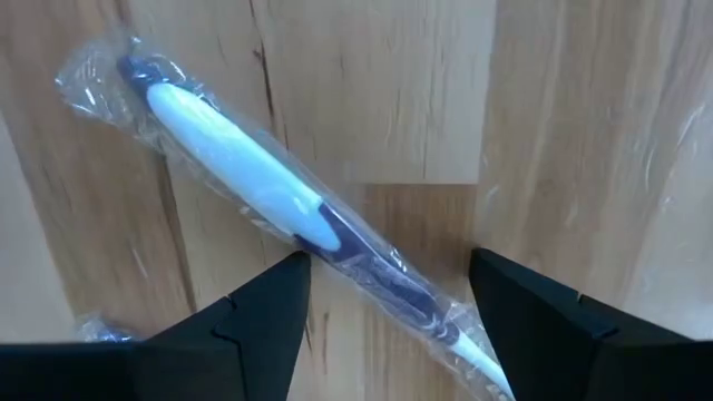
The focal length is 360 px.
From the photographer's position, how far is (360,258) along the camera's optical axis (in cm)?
9.5

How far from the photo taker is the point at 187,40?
0.079 metres

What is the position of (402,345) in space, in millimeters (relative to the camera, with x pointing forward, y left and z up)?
(109, -12, -45)

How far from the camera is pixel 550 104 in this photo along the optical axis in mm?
81

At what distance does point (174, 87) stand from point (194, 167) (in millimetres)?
19

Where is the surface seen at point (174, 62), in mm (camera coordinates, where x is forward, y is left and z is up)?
(81, 43, 31)

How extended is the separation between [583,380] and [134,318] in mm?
115

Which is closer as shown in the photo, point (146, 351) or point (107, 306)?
point (146, 351)

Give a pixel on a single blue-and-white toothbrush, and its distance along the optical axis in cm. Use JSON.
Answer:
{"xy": [267, 201], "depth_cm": 8.9}

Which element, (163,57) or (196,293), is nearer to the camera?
(163,57)

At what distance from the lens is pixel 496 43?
0.077 m

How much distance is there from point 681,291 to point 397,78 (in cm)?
9.8

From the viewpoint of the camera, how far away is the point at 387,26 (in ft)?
0.251

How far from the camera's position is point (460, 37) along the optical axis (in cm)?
7.7

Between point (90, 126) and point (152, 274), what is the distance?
0.042m

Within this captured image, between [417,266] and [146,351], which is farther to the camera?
[417,266]

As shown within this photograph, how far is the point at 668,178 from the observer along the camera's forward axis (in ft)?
0.285

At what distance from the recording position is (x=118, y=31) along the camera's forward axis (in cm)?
7.9
